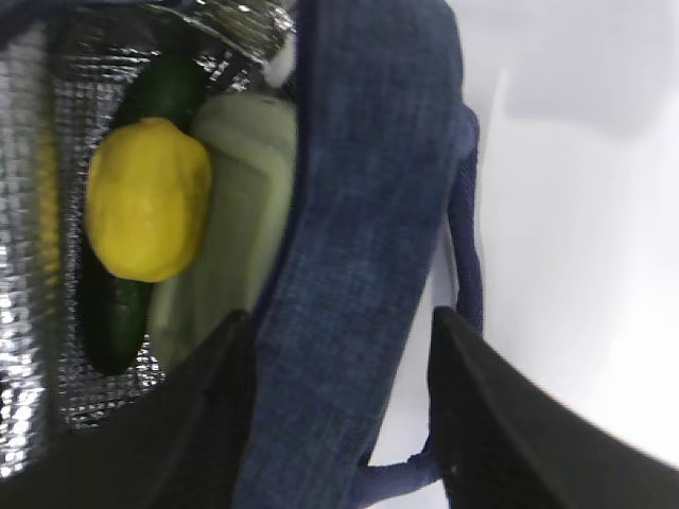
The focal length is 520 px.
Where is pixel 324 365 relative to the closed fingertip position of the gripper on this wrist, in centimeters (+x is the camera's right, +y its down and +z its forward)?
(-0.4, 1.3, 3.3)

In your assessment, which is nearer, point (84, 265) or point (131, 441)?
point (131, 441)

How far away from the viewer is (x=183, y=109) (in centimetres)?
25.9

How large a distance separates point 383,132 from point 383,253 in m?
0.035

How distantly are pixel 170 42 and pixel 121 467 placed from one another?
0.816 ft

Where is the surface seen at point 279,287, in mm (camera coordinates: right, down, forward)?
(-20, 17, 164)

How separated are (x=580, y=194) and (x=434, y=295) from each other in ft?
0.260

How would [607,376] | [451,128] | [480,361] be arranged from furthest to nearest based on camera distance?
1. [607,376]
2. [451,128]
3. [480,361]

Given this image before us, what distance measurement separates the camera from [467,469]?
91mm

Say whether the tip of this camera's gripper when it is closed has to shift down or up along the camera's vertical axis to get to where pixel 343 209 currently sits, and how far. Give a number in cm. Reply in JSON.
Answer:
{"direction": "up", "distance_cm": 3.3}

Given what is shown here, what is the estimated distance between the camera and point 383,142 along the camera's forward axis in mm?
149

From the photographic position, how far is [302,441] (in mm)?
152

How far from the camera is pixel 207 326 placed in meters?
0.241

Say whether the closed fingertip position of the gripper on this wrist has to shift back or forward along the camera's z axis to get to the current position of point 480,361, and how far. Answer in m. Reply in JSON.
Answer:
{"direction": "back", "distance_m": 0.028}

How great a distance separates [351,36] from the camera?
0.460 feet

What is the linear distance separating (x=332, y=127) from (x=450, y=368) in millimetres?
80

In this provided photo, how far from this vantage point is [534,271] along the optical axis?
21.8 cm

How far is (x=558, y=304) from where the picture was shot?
213 millimetres

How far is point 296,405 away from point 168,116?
0.164 m

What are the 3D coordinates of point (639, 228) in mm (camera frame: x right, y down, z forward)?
(110, -3, 193)

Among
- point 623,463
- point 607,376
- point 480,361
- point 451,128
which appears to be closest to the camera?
point 623,463

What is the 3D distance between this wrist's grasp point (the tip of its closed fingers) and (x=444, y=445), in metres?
0.032

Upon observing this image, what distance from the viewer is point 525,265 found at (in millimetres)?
220

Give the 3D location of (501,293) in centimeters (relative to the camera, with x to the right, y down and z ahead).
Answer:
(6.9, 2.5, 22.8)

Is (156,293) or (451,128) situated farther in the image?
(156,293)

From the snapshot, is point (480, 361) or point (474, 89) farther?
point (474, 89)

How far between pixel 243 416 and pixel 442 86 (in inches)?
3.88
